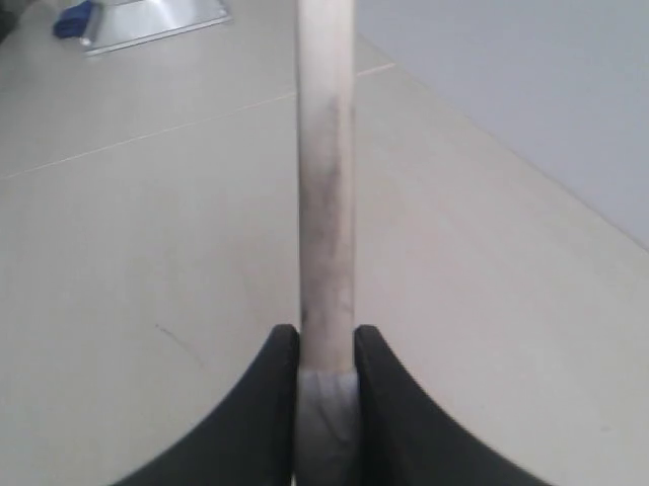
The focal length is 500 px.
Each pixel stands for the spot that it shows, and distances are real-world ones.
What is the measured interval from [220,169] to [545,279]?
364 mm

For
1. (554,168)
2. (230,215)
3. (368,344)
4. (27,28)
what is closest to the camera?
(368,344)

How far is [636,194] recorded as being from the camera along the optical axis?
36.3 centimetres

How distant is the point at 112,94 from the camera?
826 millimetres

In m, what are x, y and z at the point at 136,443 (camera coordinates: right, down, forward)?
(-0.122, 0.144, 0.330)

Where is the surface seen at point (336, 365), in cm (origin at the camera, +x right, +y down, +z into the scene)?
(0.2, 2.5, 8.9)

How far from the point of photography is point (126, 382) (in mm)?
369

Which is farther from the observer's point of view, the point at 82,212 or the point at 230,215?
the point at 82,212

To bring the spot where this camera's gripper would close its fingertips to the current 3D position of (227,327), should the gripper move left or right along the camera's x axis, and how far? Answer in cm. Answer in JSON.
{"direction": "left", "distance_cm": 7.6}

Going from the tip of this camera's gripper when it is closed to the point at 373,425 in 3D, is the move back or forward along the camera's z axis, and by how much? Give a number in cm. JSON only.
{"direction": "back", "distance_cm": 3.6}

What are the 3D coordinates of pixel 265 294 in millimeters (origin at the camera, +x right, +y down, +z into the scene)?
(-48, 58, 410)

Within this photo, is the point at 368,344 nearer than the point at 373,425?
No

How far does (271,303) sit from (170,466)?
0.338 meters

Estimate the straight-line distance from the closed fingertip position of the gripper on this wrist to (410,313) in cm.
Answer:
25.6

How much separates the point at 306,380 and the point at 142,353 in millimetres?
334

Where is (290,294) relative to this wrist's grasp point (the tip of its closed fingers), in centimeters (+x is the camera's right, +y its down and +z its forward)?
(-2.8, 2.4, 28.4)

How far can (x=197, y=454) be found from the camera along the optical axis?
2.67 inches

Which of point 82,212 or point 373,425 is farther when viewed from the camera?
point 82,212

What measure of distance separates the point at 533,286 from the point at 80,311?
371mm

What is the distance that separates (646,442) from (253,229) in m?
0.338

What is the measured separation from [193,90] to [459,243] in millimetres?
528

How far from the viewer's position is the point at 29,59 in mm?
1084

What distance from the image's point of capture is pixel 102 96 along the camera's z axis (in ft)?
2.705

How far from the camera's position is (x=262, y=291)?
0.413 metres

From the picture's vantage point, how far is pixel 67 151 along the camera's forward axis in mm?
689

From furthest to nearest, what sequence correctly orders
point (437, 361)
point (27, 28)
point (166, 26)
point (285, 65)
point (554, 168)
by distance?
point (27, 28) > point (166, 26) > point (285, 65) > point (554, 168) > point (437, 361)

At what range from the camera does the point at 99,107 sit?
78.9 cm
